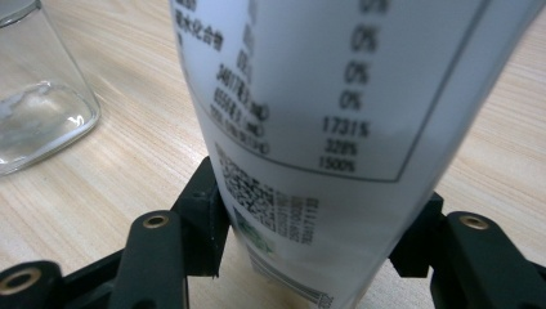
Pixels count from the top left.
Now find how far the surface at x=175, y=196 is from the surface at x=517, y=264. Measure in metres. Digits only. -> 0.126
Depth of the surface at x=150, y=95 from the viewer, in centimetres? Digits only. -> 18.6
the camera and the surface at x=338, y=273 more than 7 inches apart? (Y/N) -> N.
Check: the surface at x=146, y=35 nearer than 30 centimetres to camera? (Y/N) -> Y.
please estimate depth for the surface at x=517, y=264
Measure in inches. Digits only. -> 2.1
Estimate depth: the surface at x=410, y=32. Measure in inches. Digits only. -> 1.3
